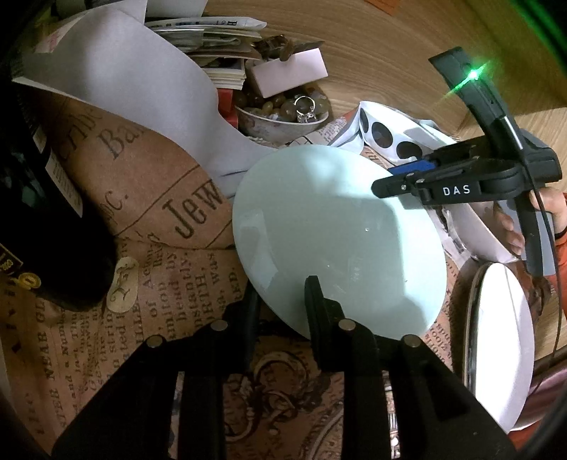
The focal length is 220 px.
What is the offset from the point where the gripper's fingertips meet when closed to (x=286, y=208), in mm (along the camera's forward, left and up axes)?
(26, -3, 48)

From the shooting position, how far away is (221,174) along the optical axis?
15.2cm

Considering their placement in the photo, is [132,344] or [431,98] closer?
[132,344]

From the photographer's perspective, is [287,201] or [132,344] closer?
[132,344]

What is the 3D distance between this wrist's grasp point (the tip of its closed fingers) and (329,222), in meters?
0.063

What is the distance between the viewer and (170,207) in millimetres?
109

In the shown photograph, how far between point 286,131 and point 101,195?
160mm

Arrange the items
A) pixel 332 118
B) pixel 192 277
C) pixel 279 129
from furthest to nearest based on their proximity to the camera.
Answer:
pixel 332 118 > pixel 279 129 > pixel 192 277

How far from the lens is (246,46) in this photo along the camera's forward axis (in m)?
0.110

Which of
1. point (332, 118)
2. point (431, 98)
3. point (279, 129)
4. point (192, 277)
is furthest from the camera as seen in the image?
point (431, 98)

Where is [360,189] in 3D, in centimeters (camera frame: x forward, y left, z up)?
(18.9, -7.1, 3.6)

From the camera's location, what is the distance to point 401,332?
11.6 centimetres

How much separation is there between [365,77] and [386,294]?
0.294 m

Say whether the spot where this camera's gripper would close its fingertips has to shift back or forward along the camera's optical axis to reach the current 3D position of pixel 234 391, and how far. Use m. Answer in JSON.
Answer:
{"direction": "back", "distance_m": 0.044}

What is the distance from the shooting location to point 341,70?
0.767ft

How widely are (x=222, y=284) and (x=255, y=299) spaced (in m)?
0.029

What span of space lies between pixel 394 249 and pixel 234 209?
13.1 centimetres

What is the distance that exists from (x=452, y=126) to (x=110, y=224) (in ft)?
2.013

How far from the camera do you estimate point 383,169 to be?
0.646 feet

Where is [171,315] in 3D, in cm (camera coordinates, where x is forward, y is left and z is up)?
(10.3, 6.2, -4.9)

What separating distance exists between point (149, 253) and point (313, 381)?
0.405 feet

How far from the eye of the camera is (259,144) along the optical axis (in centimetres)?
18.3

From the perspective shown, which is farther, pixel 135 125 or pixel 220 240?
pixel 220 240

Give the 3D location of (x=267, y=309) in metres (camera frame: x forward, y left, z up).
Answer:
(0.120, 0.009, -0.047)

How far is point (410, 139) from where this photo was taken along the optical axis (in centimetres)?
20.0

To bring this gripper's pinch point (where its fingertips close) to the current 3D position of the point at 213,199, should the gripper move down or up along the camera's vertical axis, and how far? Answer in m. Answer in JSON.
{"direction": "up", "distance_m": 0.051}

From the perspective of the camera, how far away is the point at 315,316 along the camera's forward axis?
8.8 cm
